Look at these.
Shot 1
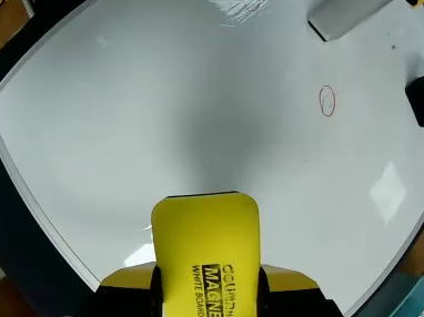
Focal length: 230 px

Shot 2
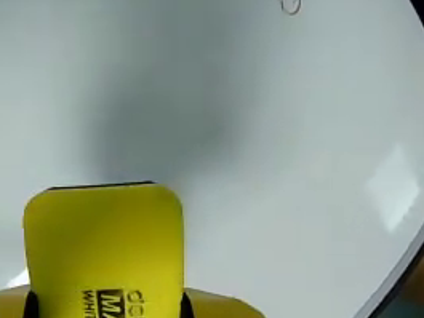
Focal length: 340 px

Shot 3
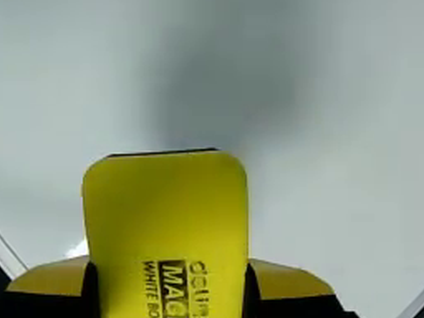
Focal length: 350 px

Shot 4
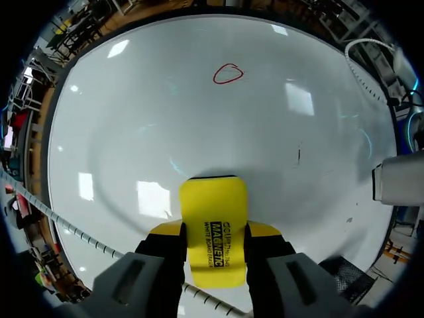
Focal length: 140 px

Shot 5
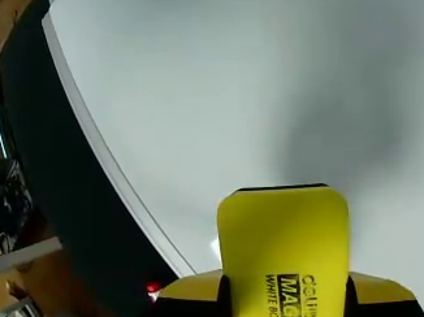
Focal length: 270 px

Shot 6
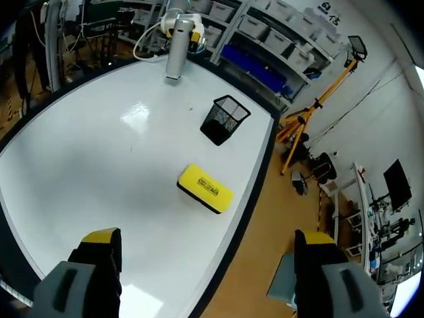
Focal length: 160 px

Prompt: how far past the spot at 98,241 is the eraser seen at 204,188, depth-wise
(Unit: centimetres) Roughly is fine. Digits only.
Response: 23

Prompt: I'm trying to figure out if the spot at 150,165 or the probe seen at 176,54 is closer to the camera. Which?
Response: spot at 150,165

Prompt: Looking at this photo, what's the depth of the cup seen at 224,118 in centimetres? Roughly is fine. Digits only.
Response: 35

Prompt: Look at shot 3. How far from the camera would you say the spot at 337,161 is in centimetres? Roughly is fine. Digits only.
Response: 23

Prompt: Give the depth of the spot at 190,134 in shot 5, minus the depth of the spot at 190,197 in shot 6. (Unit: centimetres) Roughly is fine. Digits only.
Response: -7

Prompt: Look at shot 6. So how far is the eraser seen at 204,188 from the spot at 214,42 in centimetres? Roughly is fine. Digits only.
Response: 208

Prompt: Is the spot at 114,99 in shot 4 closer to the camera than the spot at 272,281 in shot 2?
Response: yes

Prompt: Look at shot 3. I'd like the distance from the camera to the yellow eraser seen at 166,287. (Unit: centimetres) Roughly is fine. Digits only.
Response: 10

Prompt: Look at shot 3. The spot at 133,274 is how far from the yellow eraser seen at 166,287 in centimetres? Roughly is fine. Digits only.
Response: 1

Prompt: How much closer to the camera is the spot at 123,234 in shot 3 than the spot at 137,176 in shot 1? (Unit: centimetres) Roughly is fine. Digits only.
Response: 14

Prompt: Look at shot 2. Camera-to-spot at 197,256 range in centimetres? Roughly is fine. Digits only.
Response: 23

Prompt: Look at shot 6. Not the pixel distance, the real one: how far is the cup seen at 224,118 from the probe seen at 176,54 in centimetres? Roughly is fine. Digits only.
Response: 23

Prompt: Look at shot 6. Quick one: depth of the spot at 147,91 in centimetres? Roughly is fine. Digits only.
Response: 41

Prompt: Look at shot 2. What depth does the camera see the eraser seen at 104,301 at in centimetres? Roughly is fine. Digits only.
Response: 9

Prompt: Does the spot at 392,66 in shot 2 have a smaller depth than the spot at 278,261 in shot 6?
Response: yes

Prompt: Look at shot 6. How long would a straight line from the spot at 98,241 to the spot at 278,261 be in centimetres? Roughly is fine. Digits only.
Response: 154

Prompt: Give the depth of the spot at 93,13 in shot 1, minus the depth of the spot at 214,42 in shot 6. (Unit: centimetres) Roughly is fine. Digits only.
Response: -139

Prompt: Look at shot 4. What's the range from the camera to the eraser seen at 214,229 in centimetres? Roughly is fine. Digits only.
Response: 9

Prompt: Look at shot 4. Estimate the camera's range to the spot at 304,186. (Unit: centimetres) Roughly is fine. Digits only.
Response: 12

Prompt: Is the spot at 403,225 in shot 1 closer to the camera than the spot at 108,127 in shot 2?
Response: no

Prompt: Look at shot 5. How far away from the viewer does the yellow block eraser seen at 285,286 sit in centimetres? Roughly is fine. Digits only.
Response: 9

